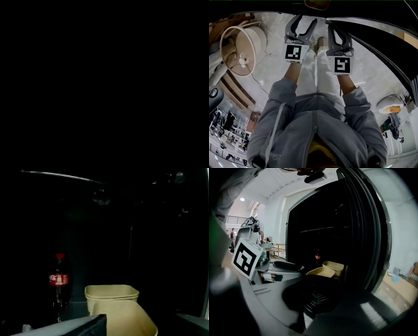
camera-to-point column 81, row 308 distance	38.7 centimeters.
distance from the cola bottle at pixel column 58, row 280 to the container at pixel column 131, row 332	24.4 centimeters.
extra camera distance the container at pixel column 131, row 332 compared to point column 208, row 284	10.5 centimeters.
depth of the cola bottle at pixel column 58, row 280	34.3 centimeters.
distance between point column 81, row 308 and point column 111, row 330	15.0 centimeters.
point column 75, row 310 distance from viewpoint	37.2 centimeters.
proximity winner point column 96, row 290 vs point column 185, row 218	Point column 185, row 218.
